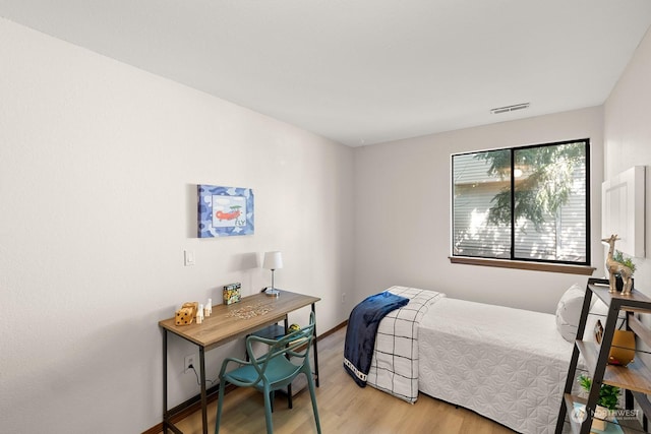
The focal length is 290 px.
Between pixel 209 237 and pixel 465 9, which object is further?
pixel 209 237

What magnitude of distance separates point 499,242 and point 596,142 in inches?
49.1

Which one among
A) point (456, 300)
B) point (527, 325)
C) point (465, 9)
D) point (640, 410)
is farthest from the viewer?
point (456, 300)

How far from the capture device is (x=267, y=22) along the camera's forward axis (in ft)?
4.87

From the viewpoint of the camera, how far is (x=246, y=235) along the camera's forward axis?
2.65 m

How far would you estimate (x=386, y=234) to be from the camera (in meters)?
3.90

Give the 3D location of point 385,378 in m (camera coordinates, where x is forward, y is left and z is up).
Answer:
(2.52, -0.52, -1.41)

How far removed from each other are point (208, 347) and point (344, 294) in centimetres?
250

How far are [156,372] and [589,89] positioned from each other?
154 inches

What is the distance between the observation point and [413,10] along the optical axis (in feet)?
4.54

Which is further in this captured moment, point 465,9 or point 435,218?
point 435,218

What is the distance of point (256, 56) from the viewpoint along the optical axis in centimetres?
180

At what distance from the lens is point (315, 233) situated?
11.5ft

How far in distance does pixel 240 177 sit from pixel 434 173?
2.28 meters

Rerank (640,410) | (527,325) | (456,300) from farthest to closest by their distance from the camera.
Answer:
(456,300) > (527,325) > (640,410)

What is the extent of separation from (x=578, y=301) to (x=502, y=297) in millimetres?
1076

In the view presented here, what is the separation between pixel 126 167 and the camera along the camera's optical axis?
191 centimetres

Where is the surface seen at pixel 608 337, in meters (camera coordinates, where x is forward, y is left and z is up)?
(1.32, -1.29, -0.55)

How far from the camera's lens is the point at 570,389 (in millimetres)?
1757

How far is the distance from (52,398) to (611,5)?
3.51 m

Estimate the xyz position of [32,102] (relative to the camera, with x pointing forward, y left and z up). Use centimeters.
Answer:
(154, 157, 61)

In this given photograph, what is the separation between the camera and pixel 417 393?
2.43 meters
